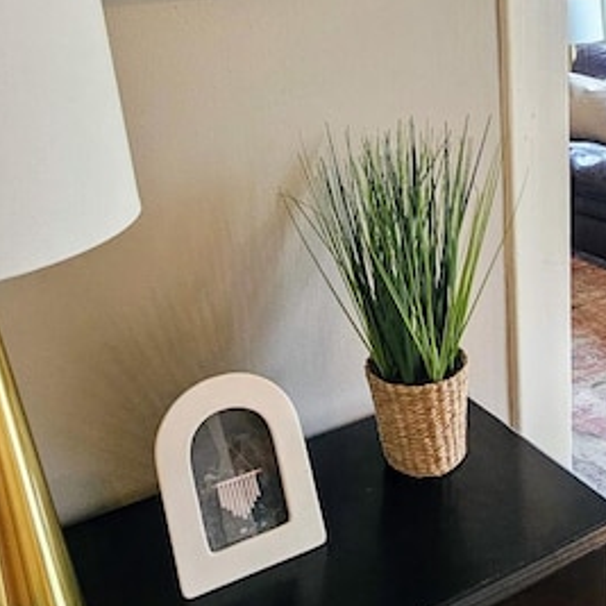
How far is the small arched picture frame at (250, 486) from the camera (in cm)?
91.5
